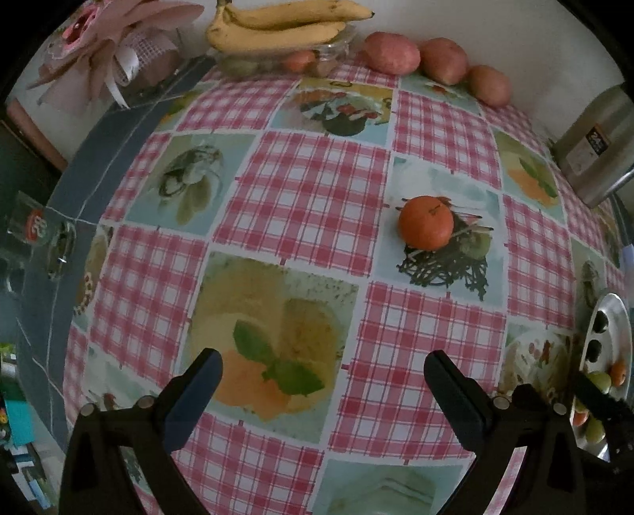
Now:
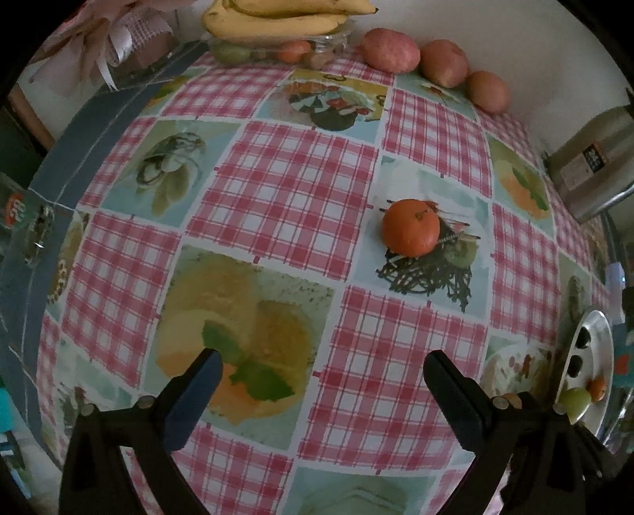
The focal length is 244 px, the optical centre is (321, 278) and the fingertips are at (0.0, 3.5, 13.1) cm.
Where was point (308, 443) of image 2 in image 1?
[338, 435]
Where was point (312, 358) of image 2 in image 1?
[340, 352]
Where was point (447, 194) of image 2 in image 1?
[458, 189]
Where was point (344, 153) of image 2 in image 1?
[358, 156]
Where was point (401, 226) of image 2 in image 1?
[417, 222]
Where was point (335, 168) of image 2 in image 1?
[350, 172]
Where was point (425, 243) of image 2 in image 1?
[440, 236]
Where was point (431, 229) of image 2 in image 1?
[445, 224]
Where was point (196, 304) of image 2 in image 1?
[226, 307]
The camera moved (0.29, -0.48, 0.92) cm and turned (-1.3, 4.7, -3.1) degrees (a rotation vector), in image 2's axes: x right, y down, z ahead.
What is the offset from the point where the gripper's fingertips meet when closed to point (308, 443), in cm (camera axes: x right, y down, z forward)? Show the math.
In image 1: (338, 435)
Lens distortion: too large to triangulate
Depth ≈ 13.3 cm
Right of the camera ≈ -0.8 cm
Down from the camera ≈ 10.7 cm
From the fingertips = (right, down, depth) - fingertips = (-0.8, 10.7, 13.3) - (0.0, 3.5, 13.1) = (-0.8, 7.2, 0.2) cm
If I closed now, would that point be between the fingertips? no
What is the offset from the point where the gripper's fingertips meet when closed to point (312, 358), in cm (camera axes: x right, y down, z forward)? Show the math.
In image 1: (340, 352)
Lens distortion: small
Corrected for the turn = (340, 352) rotated by (1.3, -4.7, 3.1) degrees = (316, 346)
Parallax in y = 346 - 358 = -12 px
Pixels from centre = 346 - 278 = 68 px
Depth = (focal length × move down - pixels from centre × move ahead) / parallax = (244 × (-0.48) - 68 × 0.92) / (-12) = (-117.12 - 62.56) / (-12) = -179.68 / (-12) = 15.0 cm
Right of the camera ≈ -0.6 cm
Down from the camera ≈ 5.1 cm
From the fingertips = (right, down, depth) - fingertips = (-0.6, 5.1, 15.0) - (0.0, 3.5, 13.1) = (-0.6, 1.6, 1.9) cm
If I closed now, would that point be between the fingertips? no
